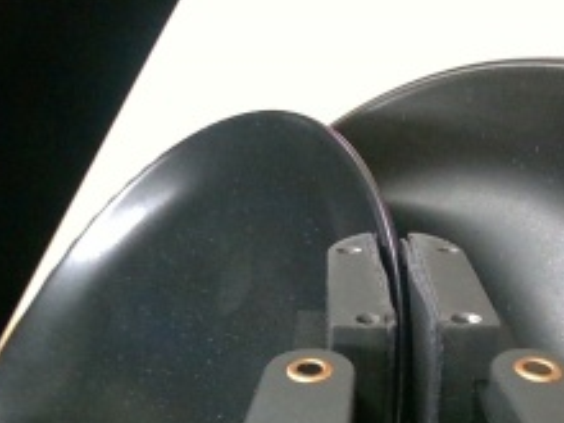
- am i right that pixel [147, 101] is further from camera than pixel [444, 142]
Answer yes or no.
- Yes
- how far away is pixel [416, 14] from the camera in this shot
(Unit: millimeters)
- 266 mm
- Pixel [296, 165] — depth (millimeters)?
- 178 mm
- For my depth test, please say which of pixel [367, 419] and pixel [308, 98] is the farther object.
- Pixel [308, 98]
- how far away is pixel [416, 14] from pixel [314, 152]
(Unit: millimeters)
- 135 mm
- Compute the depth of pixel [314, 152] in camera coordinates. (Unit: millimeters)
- 169 mm
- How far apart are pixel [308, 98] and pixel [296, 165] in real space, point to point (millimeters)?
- 136 mm
